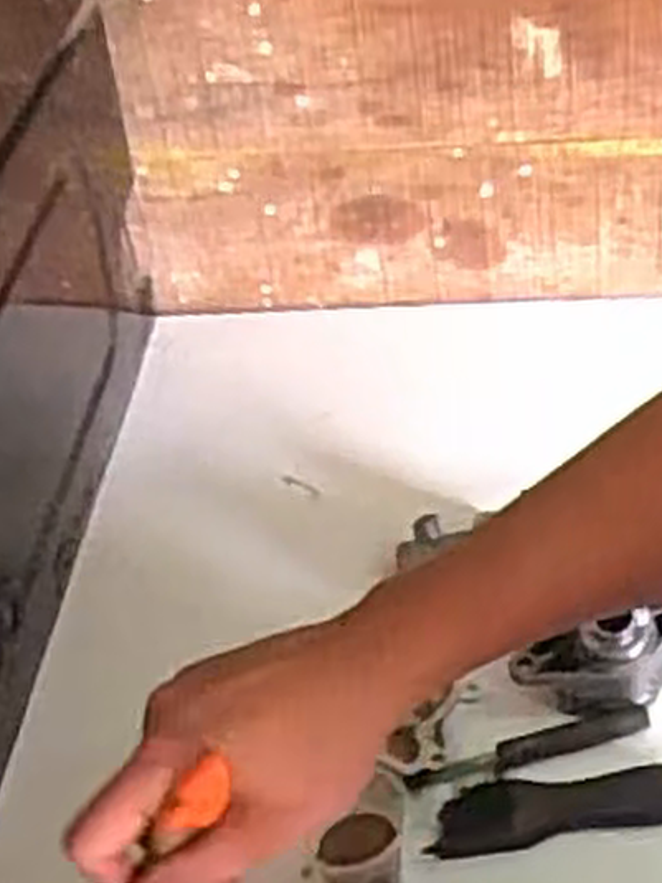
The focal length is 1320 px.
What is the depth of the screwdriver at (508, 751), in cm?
88.5
